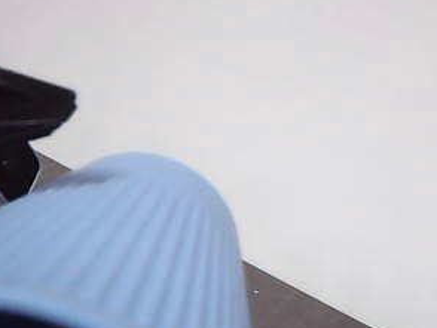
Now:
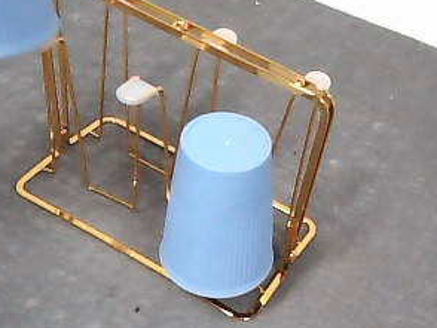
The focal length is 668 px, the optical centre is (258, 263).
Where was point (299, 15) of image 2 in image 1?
[293, 307]
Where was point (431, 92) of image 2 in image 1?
out of view
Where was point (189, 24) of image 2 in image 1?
out of view
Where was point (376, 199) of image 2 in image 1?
out of view
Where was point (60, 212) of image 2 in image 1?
out of view
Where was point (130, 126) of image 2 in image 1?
out of view
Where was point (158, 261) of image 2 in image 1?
out of view
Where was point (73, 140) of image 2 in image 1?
out of view
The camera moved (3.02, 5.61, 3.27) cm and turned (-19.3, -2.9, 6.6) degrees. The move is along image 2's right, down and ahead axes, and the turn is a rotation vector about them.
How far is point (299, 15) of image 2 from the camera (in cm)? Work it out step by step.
In image 1: (293, 307)
Lens distortion: small
Without the rotation = (293, 307) rotated by (19.3, 2.9, -6.6) degrees = (321, 71)
Parallax in y = 71 − 15 = 56 px
Pixels from centre = 71 − 263 = -192 px
Depth = (focal length × move down − pixels from centre × move ahead) / parallax = (668 × 5.61 − (-192) × 3.27) / 56 = (3747.48 − (-627.84)) / 56 = 4375.32 / 56 = 78.1 cm
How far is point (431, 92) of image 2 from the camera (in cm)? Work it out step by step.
In image 1: out of view, so can't triangulate
Estimated depth ≈ 73.2 cm
